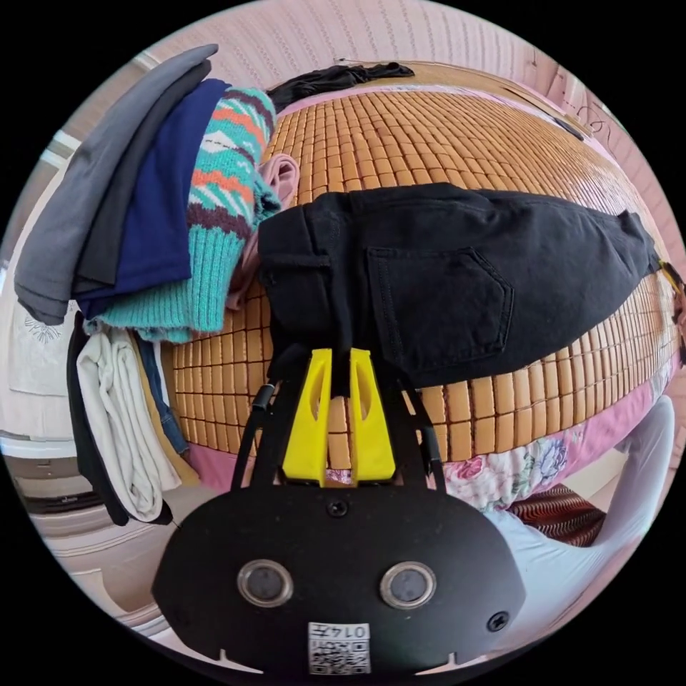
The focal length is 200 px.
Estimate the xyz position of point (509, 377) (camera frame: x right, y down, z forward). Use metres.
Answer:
(0.219, 0.038, 0.212)

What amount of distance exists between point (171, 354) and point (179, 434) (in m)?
0.182

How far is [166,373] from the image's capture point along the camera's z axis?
34.1 cm

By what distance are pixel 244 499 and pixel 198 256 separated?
0.249 metres

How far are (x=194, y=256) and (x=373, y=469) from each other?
0.871ft

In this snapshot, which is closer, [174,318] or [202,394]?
[174,318]

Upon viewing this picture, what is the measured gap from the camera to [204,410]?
32.3 cm

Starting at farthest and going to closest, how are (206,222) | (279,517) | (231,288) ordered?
(231,288) → (206,222) → (279,517)

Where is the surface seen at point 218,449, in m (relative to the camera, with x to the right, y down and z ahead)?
(-0.247, 0.195, 0.315)

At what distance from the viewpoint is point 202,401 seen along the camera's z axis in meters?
0.325

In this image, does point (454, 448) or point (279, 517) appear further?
point (454, 448)

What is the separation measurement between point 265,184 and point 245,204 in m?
0.068

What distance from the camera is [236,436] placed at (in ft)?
0.981

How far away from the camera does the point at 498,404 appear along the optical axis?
21.1 cm

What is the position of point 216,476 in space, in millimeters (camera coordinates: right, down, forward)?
(-280, 275, 328)

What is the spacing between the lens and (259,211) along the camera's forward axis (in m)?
0.251

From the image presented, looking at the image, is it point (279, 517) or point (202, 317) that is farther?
point (202, 317)

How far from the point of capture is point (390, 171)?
0.277 meters

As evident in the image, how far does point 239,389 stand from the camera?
11.91 inches

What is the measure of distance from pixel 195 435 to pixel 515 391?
1.870 feet

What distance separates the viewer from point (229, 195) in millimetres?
184

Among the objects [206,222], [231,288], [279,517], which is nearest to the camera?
[279,517]

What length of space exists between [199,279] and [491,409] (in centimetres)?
39.6
